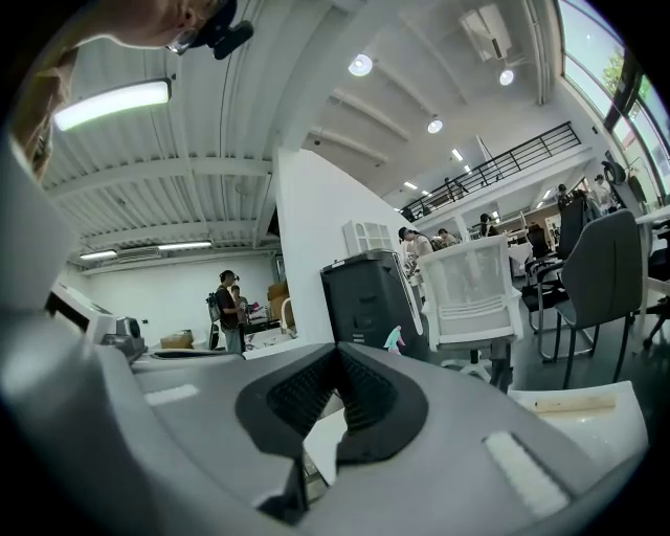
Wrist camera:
Q: Which one is more distant from the lens: pixel column 200, row 292 or pixel column 351, row 159?
A: pixel column 351, row 159
Q: closest to cam between pixel column 347, row 300 and the spray bottle at column 395, row 338?
A: the spray bottle at column 395, row 338
Q: How far is pixel column 269, row 220 from where the picture was taken (meters)?
A: roughly 2.84 metres
Q: I'd like to know the distance between pixel column 441, row 157 and pixel column 200, row 292. I need it in meters.
A: roughly 8.38 metres
Q: Camera-to-pixel column 441, row 157 range (meters)?
A: roughly 4.12 metres
Q: Checking: how far is pixel column 473, row 179 from my camera right now (meters)?
A: roughly 3.69 metres
